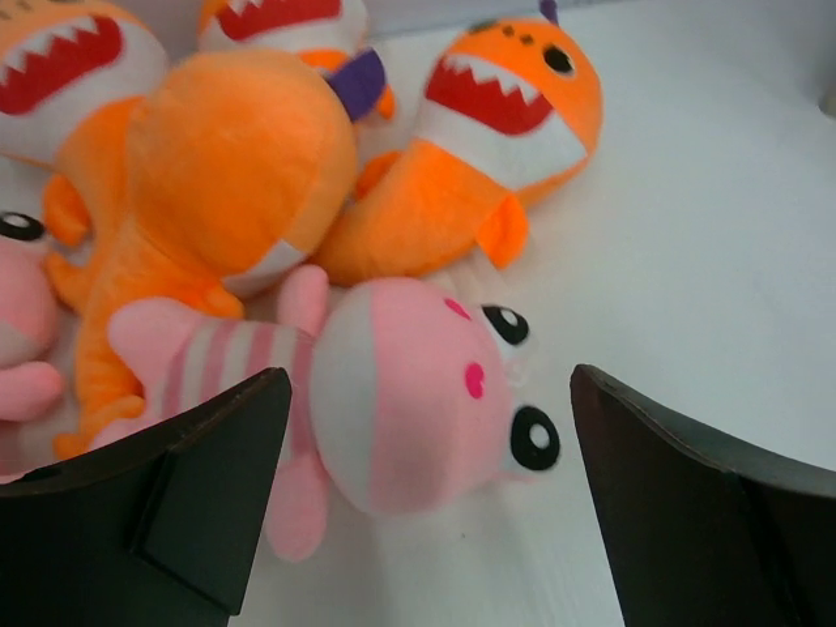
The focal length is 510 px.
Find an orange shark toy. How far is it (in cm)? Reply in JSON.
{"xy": [323, 32], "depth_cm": 33.0}
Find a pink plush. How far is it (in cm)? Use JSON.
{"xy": [30, 384], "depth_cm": 25.2}
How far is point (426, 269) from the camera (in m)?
0.303
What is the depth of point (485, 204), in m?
0.287
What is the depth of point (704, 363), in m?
0.298
